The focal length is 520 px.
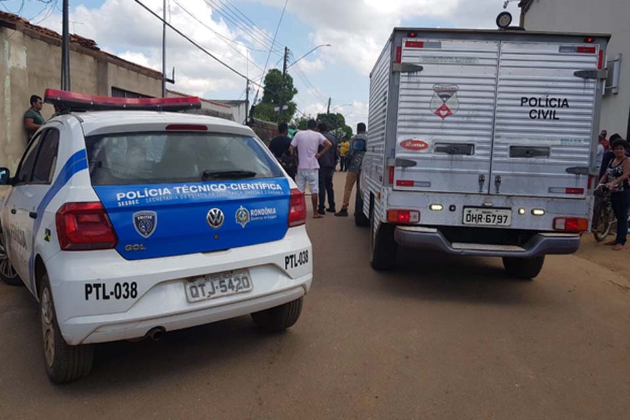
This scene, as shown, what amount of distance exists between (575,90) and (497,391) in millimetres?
3107

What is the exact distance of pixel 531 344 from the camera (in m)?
4.09

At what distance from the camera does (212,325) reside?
14.2ft

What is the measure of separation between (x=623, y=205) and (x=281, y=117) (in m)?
35.5

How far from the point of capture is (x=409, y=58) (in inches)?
198

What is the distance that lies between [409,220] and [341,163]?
23.6 meters

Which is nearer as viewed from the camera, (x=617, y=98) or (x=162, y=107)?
(x=162, y=107)

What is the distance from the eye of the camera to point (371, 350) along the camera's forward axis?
389cm

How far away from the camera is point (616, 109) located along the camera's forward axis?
11.7 meters

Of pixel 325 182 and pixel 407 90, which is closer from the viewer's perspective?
pixel 407 90

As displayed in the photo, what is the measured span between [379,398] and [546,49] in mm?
3685

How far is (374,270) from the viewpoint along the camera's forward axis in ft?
20.5

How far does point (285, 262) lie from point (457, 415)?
1449 millimetres

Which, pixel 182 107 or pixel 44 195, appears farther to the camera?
pixel 182 107

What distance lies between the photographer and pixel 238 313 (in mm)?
3412

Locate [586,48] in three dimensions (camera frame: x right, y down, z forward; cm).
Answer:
(256, -152, 491)

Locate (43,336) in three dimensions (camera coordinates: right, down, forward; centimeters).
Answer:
(-177, 83, 339)

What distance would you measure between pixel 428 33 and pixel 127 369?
3.92 meters

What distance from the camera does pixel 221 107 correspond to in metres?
30.7

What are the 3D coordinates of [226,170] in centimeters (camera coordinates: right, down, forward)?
(-61, -27, 359)

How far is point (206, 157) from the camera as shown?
3.60 metres

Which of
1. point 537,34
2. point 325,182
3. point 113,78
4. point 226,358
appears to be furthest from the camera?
point 113,78

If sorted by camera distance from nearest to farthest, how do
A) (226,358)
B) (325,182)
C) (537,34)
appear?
(226,358) → (537,34) → (325,182)
